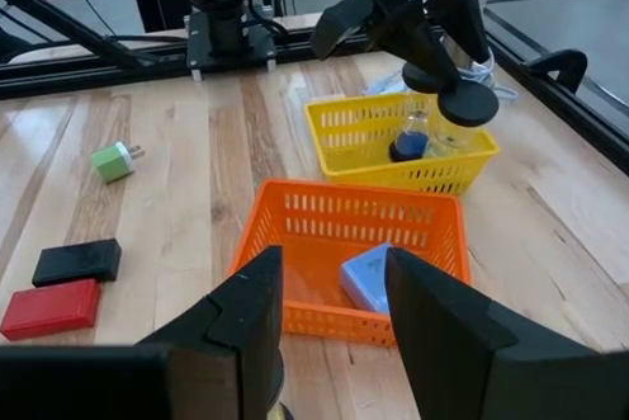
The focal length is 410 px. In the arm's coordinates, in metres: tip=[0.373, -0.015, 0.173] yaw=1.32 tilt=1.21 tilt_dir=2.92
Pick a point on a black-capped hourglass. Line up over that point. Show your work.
Black-capped hourglass: at (467, 104)
Going straight down, the gripper lands: below the image
Offset right in the image ≈ 0.116 m
Offset up in the image ≈ 0.213 m
Image right, in the arm's axes = (cos(yaw), sin(yaw)) = (cos(1.32), sin(1.32)) = (0.248, 0.969)
Image up, in the arm's axes = (-sin(yaw), cos(yaw)) = (-0.969, 0.248)
Move = offset right · image right + offset up · image up = 0.116 · (0.248, 0.969) + 0.213 · (-0.969, 0.248) = (-0.178, 0.165) m
Goal = tip + move = (0.373, -0.015) + (-0.178, 0.165) = (0.195, 0.150) m
Distance to move = √((-0.178)² + 0.165²) = 0.243 m
Lined up before the move (within 0.02 m)? 0.243 ≥ 0.02, so no
